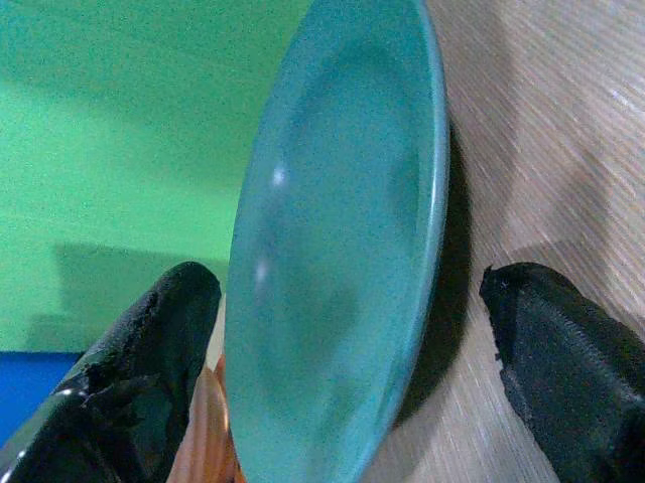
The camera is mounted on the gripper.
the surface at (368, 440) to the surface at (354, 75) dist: 5.4 inches
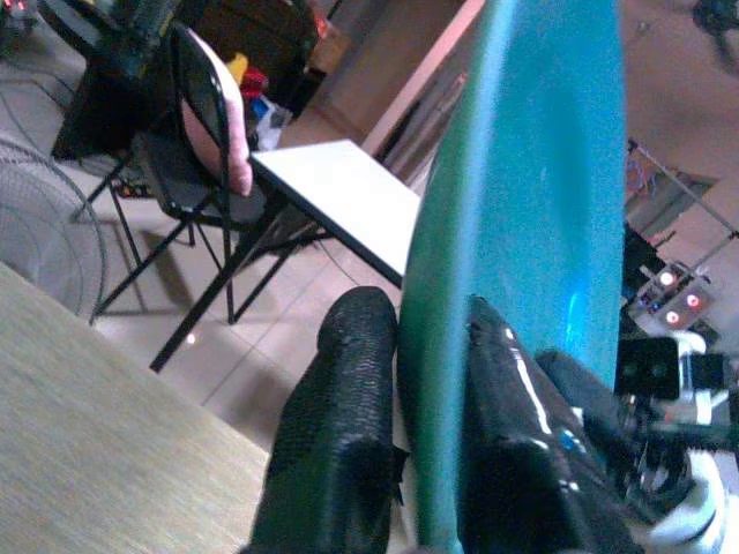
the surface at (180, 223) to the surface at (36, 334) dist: 29.9 inches
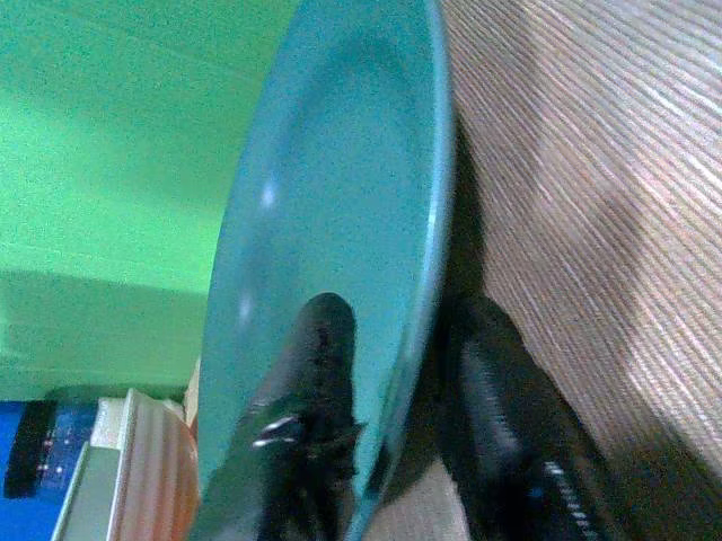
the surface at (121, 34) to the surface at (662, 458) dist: 12.9 inches
